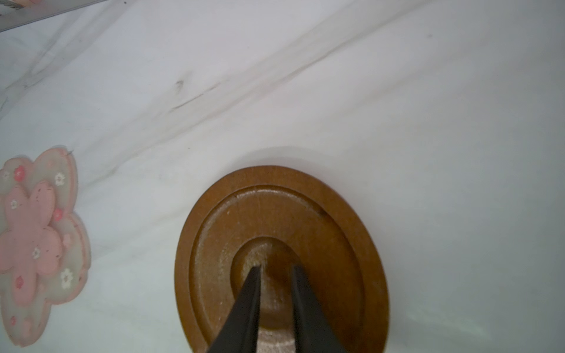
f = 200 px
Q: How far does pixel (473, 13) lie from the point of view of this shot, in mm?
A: It's 85 millimetres away.
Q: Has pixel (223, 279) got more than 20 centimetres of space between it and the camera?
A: No
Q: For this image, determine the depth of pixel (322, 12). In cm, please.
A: Approximately 10.6 centimetres.
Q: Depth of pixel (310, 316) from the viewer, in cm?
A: It's about 6.5 centimetres away.
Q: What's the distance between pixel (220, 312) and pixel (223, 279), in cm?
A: About 1.5 centimetres.
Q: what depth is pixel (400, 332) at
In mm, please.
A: About 84 millimetres from the camera.
